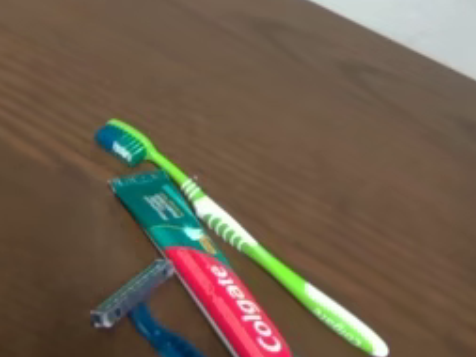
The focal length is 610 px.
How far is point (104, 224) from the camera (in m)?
0.297
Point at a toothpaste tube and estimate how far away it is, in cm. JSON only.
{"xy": [149, 196], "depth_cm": 30.6}
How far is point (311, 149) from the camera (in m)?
0.408
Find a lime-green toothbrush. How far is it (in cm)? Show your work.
Pixel: (121, 136)
Endpoints: (105, 126), (389, 352)
Size in pixels = sqrt((389 - 105)**2 + (352 - 126)**2) = 363 px
Real size ~ 18.7 cm
Depth = focal length * real size / size in pixels = 610 * 18.7 / 363 = 31.4 cm
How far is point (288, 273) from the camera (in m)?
0.304
